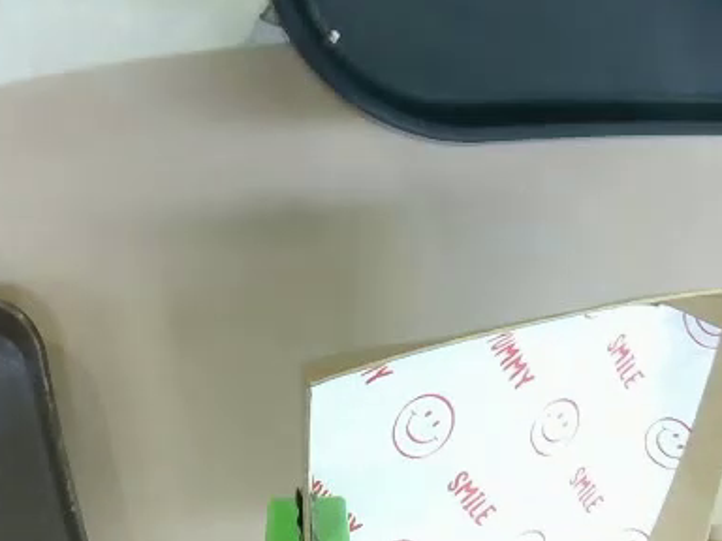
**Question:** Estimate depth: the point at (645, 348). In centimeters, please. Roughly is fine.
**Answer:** 19

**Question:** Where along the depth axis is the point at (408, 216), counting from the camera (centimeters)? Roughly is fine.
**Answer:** 36

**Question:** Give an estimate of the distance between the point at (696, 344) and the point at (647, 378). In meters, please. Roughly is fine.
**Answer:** 0.02

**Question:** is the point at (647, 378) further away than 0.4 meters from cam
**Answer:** no

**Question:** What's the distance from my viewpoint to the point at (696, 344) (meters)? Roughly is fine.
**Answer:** 0.19

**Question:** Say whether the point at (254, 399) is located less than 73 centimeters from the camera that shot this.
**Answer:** yes

